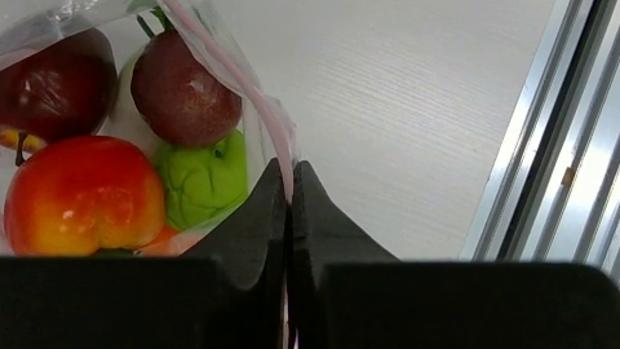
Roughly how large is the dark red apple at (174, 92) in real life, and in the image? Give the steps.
Real size ~ 6.0 cm
Endpoints: (140, 57), (220, 138)
Apparent size = sqrt((220 - 140)**2 + (138 - 57)**2) = 114 px
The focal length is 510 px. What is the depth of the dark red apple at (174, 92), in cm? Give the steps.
Distance = focal length * real size / apparent size = 510 * 6.0 / 114 = 26.8 cm
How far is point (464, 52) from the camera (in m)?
0.39
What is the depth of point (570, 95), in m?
0.39
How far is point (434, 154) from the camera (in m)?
0.39
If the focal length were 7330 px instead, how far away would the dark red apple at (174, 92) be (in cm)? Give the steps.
Distance = focal length * real size / apparent size = 7330 * 6.0 / 114 = 385.8 cm
